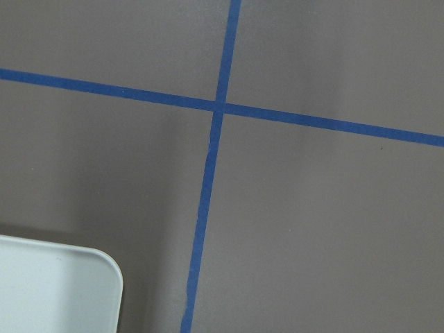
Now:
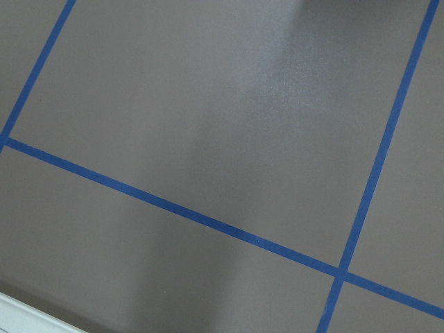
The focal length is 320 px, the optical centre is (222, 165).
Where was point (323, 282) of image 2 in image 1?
[202, 119]
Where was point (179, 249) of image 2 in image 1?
[38, 119]
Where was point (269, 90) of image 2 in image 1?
out of view
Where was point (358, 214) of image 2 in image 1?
[227, 38]
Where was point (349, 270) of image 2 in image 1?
[227, 101]
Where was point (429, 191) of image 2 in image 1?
out of view
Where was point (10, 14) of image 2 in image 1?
out of view
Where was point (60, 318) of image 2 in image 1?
out of view
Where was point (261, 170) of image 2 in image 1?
[110, 11]
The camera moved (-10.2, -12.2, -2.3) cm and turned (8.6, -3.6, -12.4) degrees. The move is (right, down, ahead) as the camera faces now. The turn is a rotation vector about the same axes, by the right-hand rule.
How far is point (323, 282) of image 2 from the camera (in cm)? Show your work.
In image 1: (202, 119)
Lens distortion: small
Without the rotation = (202, 119) rotated by (-8.6, 3.6, 12.4) degrees = (227, 166)
Parallax in y = 166 - 282 = -116 px
Pixels from centre = 166 - 165 = 1 px
Depth = (focal length × move down - pixels from centre × move ahead) / parallax = (320 × (-12.2) - 1 × (-2.3)) / (-116) = (-3904 - (-2.3)) / (-116) = -3901.7 / (-116) = 33.6 cm
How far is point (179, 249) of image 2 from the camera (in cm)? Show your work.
In image 1: (38, 119)
Lens distortion: small
Without the rotation = (38, 119) rotated by (-8.6, 3.6, 12.4) degrees = (75, 133)
Parallax in y = 133 - 249 = -116 px
Pixels from centre = 133 - 165 = -32 px
Depth = (focal length × move down - pixels from centre × move ahead) / parallax = (320 × (-12.2) - (-32) × (-2.3)) / (-116) = (-3904 - 73.6) / (-116) = -3977.6 / (-116) = 34.3 cm
